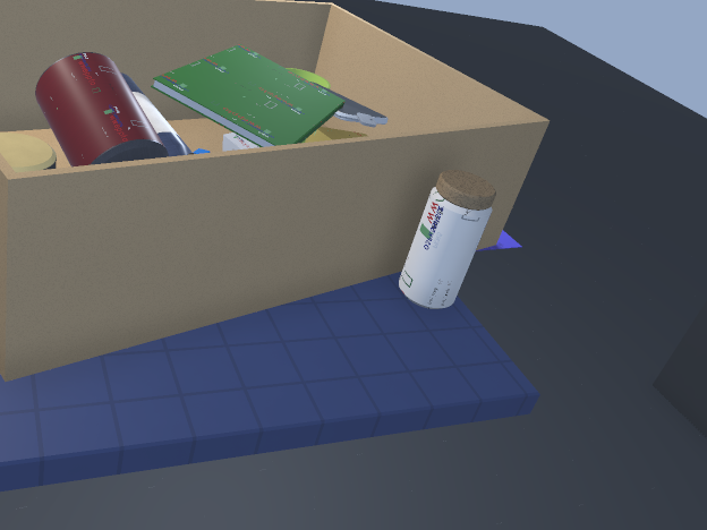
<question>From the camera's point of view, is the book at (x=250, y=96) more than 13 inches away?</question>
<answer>Yep.</answer>
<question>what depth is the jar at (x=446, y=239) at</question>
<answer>27.9 inches.</answer>
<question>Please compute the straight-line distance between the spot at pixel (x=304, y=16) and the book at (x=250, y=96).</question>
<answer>13.4 inches.</answer>
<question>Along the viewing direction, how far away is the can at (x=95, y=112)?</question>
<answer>22.0 inches.</answer>
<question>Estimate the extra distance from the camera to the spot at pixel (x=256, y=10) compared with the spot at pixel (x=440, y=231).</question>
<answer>10.1 inches.</answer>
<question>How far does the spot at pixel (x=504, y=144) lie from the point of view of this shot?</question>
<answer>31.4 inches.</answer>
